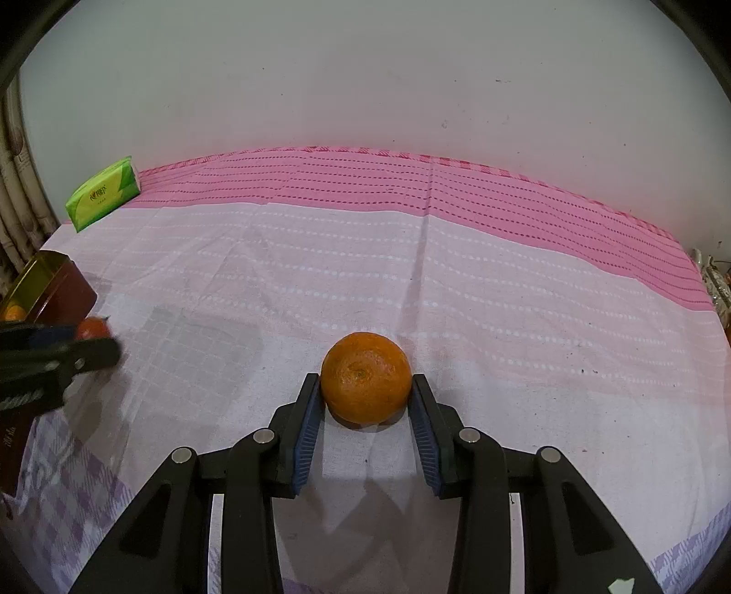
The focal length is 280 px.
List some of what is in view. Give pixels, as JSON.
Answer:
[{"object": "tomato", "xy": [91, 327]}]

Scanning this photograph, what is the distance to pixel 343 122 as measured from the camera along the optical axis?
0.297 metres

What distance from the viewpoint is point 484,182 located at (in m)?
0.263

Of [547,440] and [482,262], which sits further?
[482,262]

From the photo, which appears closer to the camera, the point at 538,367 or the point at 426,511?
the point at 426,511

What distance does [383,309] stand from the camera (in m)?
0.155

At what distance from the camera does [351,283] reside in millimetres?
168

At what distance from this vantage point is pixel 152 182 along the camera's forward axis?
1.076 ft

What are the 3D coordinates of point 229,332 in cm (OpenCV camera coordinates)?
(-7.5, 1.3, 14.6)

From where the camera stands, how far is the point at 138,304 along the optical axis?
0.161 meters

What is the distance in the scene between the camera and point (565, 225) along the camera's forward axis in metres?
0.222

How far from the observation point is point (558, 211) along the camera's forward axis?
0.779ft

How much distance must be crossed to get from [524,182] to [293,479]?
35.9 cm

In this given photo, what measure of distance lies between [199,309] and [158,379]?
0.053 m

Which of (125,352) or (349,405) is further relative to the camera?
(125,352)

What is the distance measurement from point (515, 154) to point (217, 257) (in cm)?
34.4

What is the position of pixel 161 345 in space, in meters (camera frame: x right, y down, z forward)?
(-0.122, 0.021, 0.139)

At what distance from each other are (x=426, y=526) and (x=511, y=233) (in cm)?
21.6
